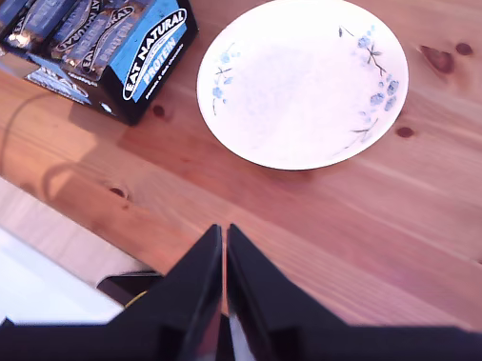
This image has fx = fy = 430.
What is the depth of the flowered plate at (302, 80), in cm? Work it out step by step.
Real size ≈ 19.1 cm
Opposite edges: (197, 82), (407, 82)
Apparent size = 407 − 197 = 210 px
Depth = focal length × real size / apparent size = 430 × 19.1 / 210 = 39.1 cm
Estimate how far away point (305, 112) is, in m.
0.419
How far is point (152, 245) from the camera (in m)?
0.398
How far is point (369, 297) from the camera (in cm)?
34.3
